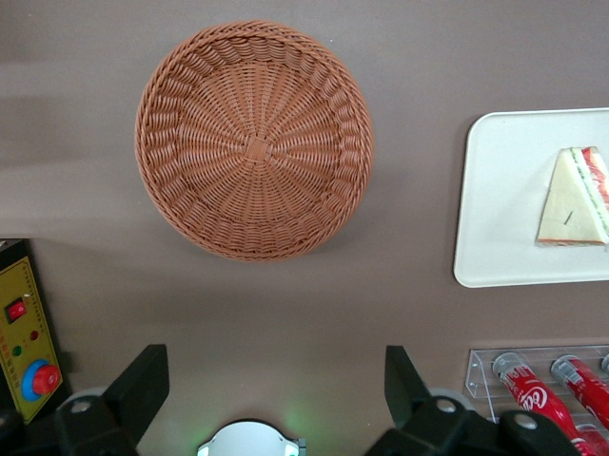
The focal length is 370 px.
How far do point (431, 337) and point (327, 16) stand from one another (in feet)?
1.694

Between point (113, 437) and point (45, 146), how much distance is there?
54.5 centimetres

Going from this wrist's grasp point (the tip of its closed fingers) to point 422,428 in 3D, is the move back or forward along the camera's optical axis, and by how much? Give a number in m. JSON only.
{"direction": "back", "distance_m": 0.070}

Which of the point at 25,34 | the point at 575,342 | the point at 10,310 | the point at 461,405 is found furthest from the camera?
the point at 575,342

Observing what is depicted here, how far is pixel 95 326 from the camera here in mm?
601

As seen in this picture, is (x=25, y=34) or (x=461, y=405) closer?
(x=461, y=405)

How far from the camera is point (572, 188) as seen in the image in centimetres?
49.8

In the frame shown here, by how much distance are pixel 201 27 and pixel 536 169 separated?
19.60 inches

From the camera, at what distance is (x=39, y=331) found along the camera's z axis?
565mm

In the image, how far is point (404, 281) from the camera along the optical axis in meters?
0.591

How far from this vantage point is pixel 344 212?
48.6 cm

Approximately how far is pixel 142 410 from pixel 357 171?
392mm

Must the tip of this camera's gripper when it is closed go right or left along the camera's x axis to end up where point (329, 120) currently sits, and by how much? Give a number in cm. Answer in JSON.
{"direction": "right", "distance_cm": 4.2}

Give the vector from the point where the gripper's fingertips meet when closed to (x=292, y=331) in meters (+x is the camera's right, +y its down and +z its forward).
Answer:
(-0.012, 0.111, 0.452)

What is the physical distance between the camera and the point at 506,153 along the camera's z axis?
20.56 inches

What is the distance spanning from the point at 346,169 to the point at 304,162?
0.061 m

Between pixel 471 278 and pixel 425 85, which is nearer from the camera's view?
pixel 425 85

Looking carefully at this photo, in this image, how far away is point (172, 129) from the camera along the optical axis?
1.576 feet

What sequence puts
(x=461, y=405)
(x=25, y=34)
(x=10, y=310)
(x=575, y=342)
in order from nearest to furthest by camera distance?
(x=461, y=405) < (x=25, y=34) < (x=10, y=310) < (x=575, y=342)

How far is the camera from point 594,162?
0.507 m

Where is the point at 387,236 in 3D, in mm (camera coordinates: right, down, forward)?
(123, 5, 562)

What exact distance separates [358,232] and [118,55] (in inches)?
15.71

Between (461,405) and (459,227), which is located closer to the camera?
(461,405)

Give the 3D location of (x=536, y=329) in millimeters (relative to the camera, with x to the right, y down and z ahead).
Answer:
(394, 166, 630)

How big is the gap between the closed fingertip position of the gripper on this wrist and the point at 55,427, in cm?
8.5

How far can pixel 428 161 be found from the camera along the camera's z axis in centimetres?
52.5

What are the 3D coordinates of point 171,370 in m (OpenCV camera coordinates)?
(-0.234, 0.237, 0.636)
